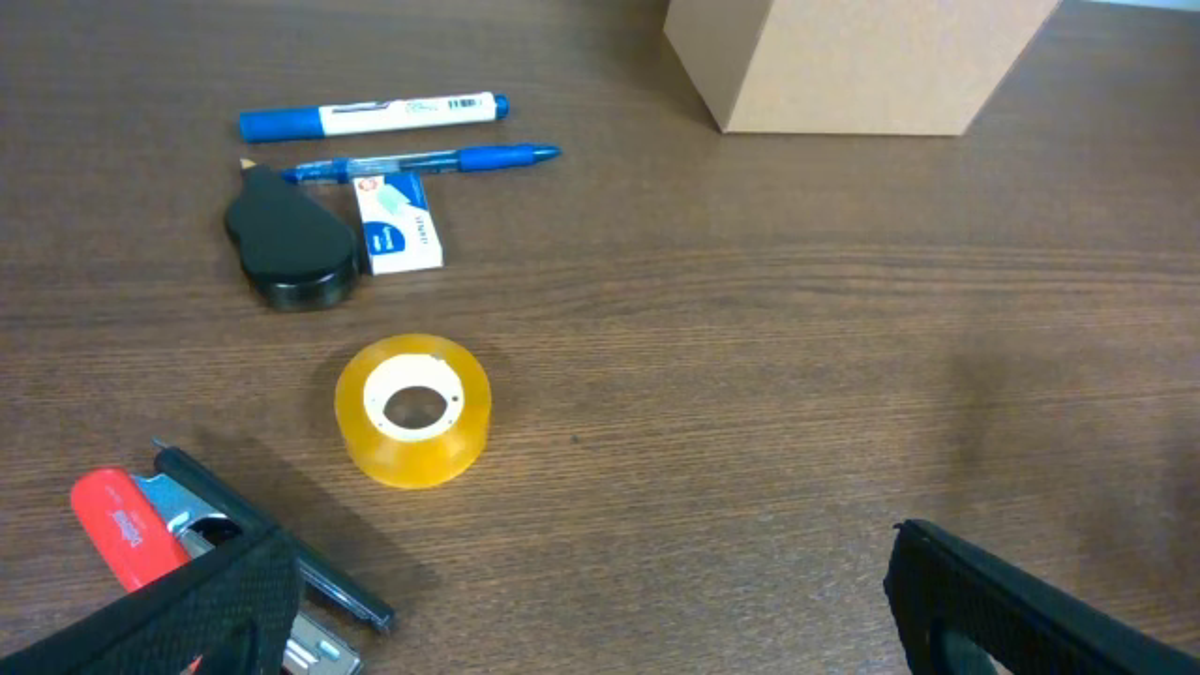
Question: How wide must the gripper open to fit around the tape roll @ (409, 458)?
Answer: 5.2 cm

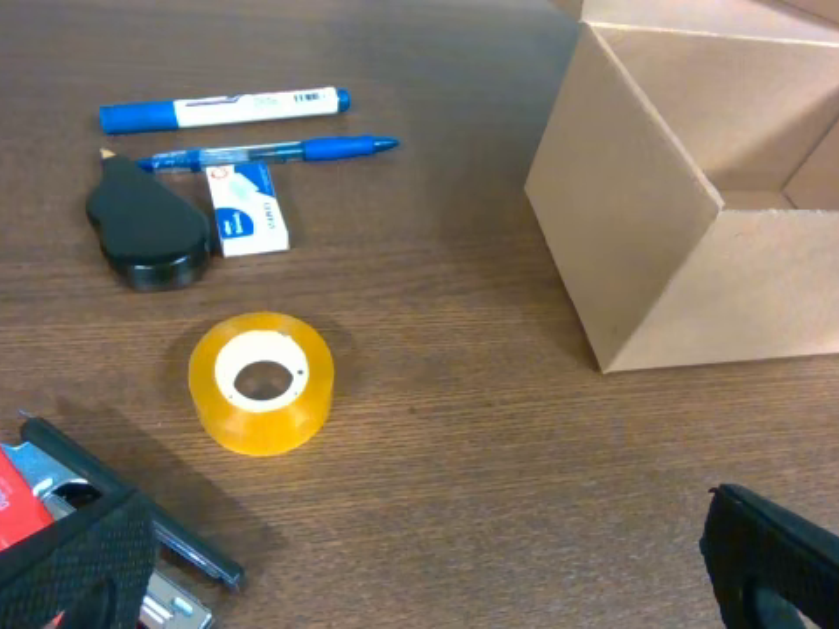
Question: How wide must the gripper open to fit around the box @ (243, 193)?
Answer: 2.9 cm

